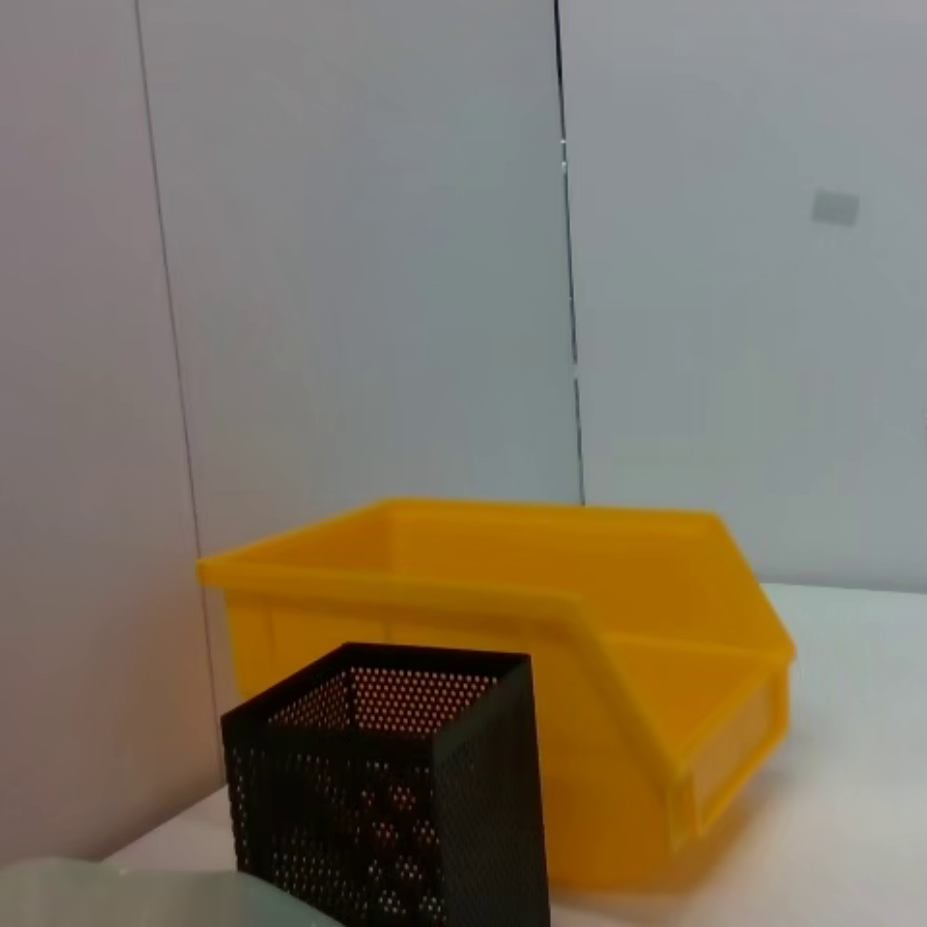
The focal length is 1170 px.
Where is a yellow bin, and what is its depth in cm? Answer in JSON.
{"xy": [642, 617], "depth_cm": 54.5}
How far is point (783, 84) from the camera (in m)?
0.80
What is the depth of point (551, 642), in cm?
42.3
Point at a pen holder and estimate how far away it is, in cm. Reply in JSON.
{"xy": [385, 790], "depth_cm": 32.7}
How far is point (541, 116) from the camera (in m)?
0.85
